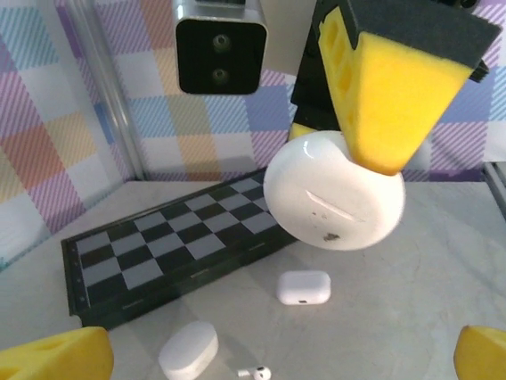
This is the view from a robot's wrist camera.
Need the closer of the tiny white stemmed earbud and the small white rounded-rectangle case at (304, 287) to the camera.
The tiny white stemmed earbud.

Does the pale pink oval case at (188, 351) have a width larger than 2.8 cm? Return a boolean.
True

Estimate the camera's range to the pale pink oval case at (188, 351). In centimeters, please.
About 31.5 cm.

